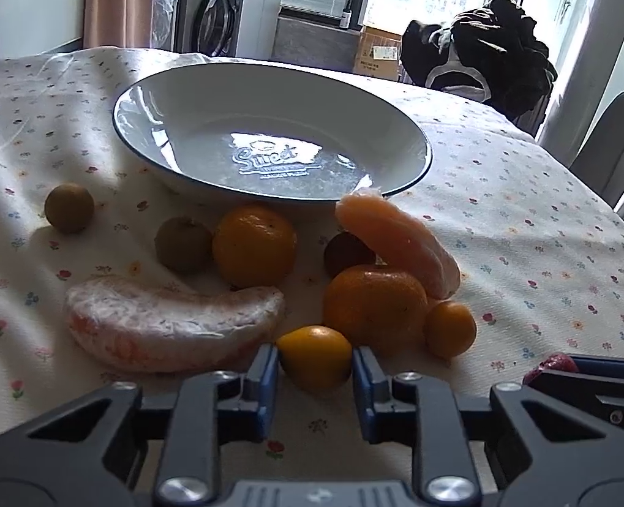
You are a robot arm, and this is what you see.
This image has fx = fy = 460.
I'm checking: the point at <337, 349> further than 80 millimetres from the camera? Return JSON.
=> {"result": true}
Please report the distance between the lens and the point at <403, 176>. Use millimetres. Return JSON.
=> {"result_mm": 267}
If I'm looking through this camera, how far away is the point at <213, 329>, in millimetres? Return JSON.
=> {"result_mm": 163}
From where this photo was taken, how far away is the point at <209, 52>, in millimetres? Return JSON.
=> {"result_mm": 1757}
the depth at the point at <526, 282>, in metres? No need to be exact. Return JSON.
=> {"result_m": 0.26}
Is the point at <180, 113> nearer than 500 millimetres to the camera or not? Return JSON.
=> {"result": true}
